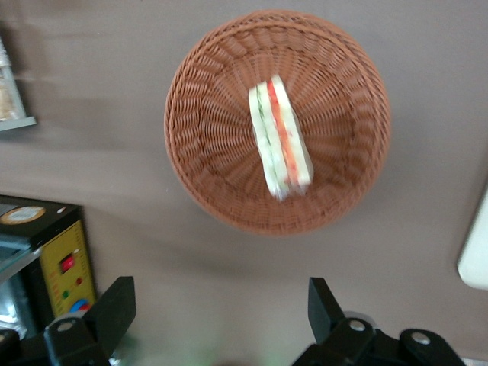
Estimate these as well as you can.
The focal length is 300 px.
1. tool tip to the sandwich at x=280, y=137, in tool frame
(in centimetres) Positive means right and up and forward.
(5.3, 7.8, 20.1)
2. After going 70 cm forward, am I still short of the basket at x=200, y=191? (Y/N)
N
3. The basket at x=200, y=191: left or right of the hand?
left
